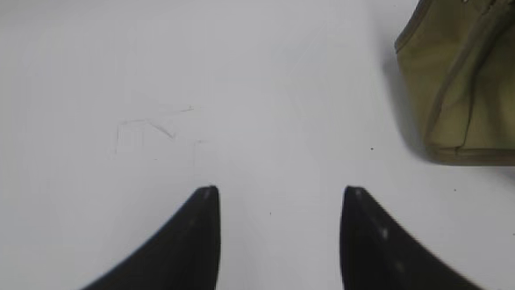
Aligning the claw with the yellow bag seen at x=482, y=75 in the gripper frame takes 17.7 centimetres right and 3.5 centimetres down.
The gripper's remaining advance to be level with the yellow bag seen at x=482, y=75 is 25.9 centimetres.
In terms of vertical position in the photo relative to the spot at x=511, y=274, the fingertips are further up.
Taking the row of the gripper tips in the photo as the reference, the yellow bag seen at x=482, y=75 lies above it.
